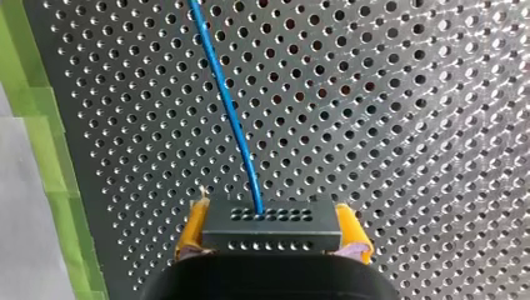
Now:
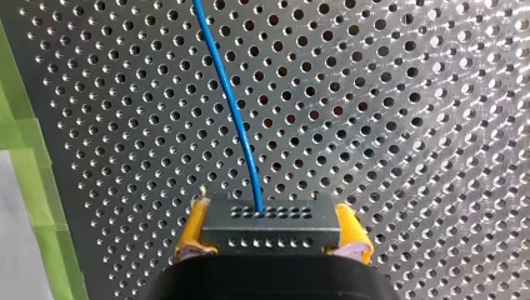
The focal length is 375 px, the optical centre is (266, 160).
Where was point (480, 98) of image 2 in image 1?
[483, 82]
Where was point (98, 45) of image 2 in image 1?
[112, 17]
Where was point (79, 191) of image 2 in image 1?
[91, 160]
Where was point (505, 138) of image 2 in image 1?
[504, 122]
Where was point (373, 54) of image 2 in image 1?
[382, 35]
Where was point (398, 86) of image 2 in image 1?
[404, 68]
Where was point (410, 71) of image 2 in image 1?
[417, 54]
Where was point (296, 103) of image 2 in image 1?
[305, 81]
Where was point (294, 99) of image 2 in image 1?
[303, 77]
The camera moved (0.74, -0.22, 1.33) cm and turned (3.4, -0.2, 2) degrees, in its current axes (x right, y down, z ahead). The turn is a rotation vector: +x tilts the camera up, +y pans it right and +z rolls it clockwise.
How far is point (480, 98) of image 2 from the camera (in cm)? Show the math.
Match in image 1: (483, 82)
Lens distortion: small
Corrected for the turn = (483, 82) rotated by (-3.4, 0.2, -2) degrees = (480, 97)
Shift in y = 97 − 98 = -1 px, too small to triangulate
Depth by eye ≈ 29.8 cm
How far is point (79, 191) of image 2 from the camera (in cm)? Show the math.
Match in image 1: (91, 160)
Lens distortion: small
Corrected for the turn = (91, 160) rotated by (-3.4, 0.2, -2) degrees = (93, 188)
Shift in x = 93 − 79 = 14 px
Pixels from centre = 93 − 266 = -173 px
Depth = (focal length × move right − pixels from centre × move ahead) / shift = (375 × 0.74 − (-173) × 1.33) / 14 = (277.5 − (-230.09)) / 14 = 507.59 / 14 = 36.3 cm
